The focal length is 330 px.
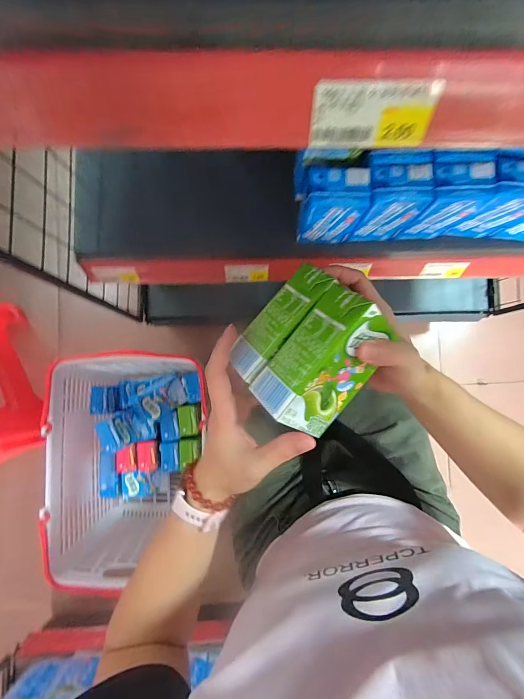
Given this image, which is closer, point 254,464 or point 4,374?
point 254,464

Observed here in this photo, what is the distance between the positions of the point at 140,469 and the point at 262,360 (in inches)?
24.20

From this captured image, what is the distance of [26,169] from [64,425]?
47.9cm

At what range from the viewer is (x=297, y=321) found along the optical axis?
254mm

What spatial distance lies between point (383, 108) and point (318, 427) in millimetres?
209

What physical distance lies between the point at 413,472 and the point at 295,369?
0.351 meters

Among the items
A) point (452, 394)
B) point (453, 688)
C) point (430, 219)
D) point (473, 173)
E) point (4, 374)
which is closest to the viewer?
point (453, 688)

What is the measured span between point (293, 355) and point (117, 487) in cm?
71.6

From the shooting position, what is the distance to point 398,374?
0.916ft

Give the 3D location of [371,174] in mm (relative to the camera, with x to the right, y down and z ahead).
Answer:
(115, -182, 343)

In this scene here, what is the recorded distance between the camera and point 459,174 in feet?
1.125

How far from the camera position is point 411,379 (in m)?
0.284

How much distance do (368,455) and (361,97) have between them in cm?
44.0

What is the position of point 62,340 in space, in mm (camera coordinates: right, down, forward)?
(-528, -23, 871)

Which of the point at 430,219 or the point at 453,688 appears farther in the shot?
the point at 430,219

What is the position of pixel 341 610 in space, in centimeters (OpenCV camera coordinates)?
(5.5, 17.9, 22.5)

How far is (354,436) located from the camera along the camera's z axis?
19.92 inches

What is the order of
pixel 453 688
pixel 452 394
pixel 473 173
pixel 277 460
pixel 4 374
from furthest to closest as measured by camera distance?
pixel 4 374 → pixel 473 173 → pixel 452 394 → pixel 277 460 → pixel 453 688

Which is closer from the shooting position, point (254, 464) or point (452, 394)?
point (254, 464)

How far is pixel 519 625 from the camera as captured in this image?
0.185 metres

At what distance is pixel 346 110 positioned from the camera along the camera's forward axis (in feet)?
0.546

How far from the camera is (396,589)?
23.0 centimetres

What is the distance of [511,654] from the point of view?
172 millimetres
